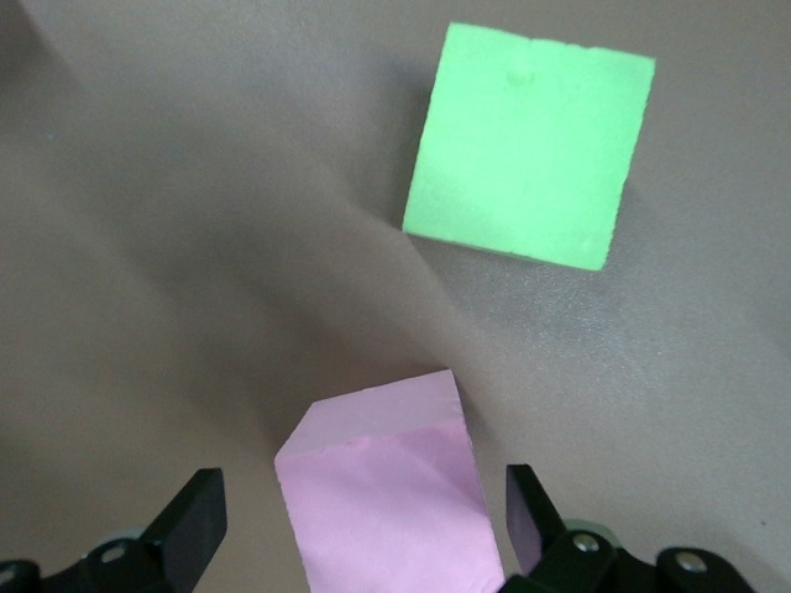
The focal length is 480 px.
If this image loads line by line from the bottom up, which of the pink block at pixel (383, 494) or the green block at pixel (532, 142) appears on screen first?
the pink block

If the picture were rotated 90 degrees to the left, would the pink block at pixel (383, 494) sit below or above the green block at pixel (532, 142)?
below

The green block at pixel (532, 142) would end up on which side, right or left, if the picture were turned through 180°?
left

